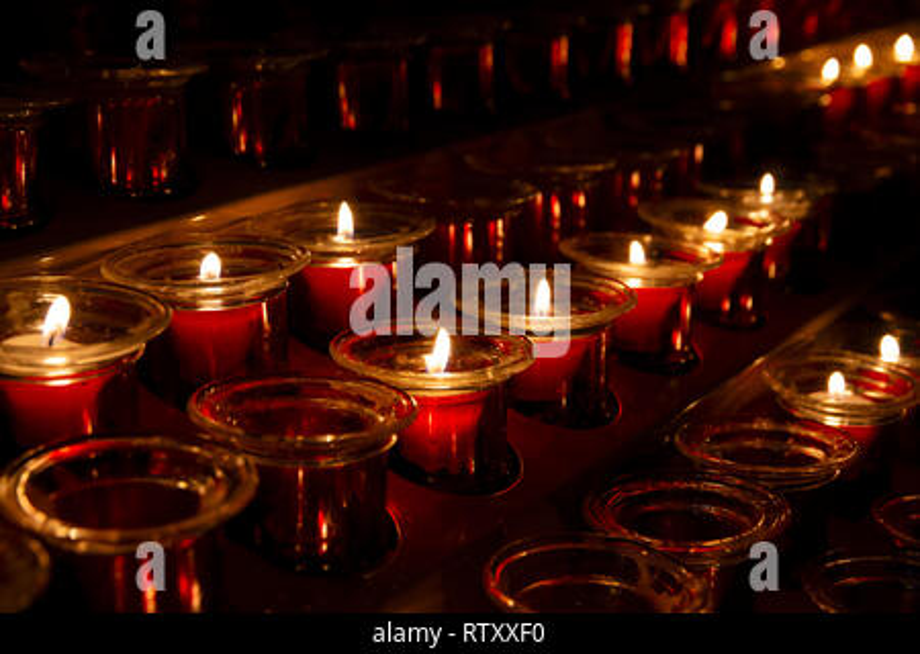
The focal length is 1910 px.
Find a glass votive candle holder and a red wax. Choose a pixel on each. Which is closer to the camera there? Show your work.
Glass votive candle holder: at (311, 462), depth ≈ 57.4 cm
Red wax: at (456, 434), depth ≈ 64.1 cm
Comparison: 57.4 < 64.1
Closer: glass votive candle holder
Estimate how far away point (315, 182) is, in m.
0.74
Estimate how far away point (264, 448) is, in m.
0.57
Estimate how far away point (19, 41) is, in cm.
72.4
